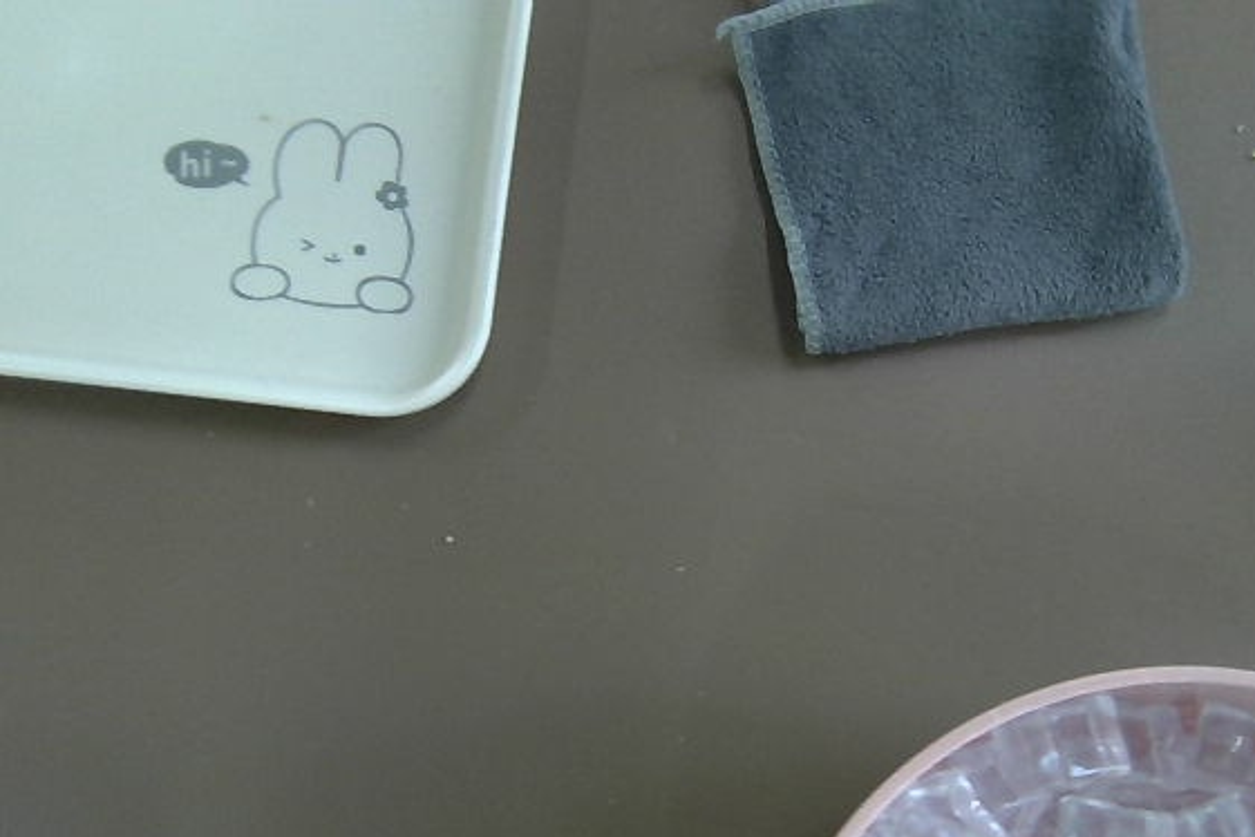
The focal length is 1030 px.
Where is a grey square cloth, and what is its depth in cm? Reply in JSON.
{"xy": [963, 155], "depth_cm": 33.1}
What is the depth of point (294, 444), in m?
0.338
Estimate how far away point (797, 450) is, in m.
0.334
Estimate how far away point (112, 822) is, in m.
0.328
